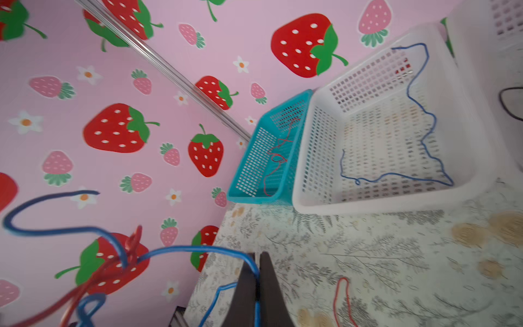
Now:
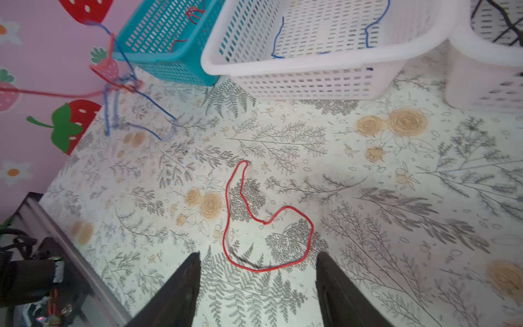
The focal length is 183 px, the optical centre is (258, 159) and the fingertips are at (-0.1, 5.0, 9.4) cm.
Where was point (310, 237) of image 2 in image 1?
out of view
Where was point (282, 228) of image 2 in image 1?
out of view
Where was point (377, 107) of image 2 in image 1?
[469, 213]
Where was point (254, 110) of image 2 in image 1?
[339, 224]
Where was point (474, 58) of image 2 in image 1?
out of view
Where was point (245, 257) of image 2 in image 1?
out of view
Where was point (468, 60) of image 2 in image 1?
out of view
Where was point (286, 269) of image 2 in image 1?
out of view
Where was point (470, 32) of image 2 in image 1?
[517, 173]
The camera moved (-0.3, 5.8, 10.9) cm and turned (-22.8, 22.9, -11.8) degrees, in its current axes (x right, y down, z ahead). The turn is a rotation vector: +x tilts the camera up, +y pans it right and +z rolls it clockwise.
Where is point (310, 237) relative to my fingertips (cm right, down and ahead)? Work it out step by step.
Match in image 1: out of view, so can't triangulate
Depth ≈ 20.8 cm
Right of the camera ≈ 5.9 cm
Down from the camera ≈ 8.3 cm
Offset = (right, down, depth) - fingertips = (5.9, 8.3, 20.8) - (-0.1, 5.0, 9.4) = (6.0, 3.3, 11.4) cm
Would closing now pinch that exact spot? no
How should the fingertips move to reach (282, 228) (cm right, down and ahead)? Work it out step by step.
Match in image 1: out of view, so can't triangulate
Depth ≈ 23.5 cm
Right of the camera ≈ 3.1 cm
Down from the camera ≈ 8.3 cm
Offset = (right, down, depth) - fingertips = (3.1, 8.3, 23.5) - (-0.1, 5.0, 9.4) = (3.2, 3.3, 14.1) cm
Would closing now pinch that exact spot? no
